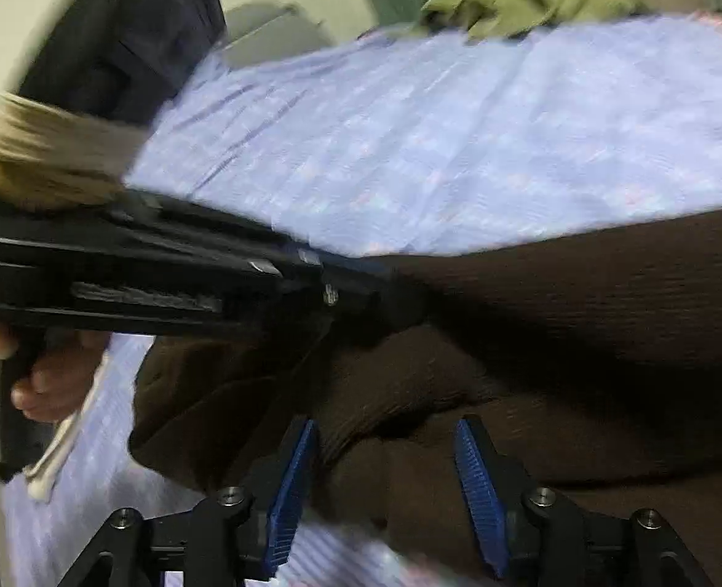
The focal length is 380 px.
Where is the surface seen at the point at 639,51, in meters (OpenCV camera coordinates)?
(0.414, -0.386, 0.373)

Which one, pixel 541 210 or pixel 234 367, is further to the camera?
pixel 541 210

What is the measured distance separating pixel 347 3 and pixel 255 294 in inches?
94.77

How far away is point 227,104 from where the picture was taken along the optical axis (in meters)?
0.821

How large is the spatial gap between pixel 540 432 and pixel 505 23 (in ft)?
2.687

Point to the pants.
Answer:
[625, 390]

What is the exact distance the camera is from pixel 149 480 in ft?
0.835

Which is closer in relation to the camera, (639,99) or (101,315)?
(101,315)

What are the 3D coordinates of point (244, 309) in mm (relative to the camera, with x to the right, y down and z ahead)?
(-34, 4, 108)

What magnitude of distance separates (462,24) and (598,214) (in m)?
0.849

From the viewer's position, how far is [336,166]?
41.6 centimetres

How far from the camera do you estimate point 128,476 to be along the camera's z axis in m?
0.272

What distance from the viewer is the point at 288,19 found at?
50.17 inches

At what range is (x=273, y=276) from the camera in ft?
0.369

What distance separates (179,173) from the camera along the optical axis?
0.711m

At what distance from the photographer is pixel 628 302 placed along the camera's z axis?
89 mm

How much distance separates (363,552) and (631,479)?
0.127 metres

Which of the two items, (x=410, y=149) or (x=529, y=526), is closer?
(x=529, y=526)
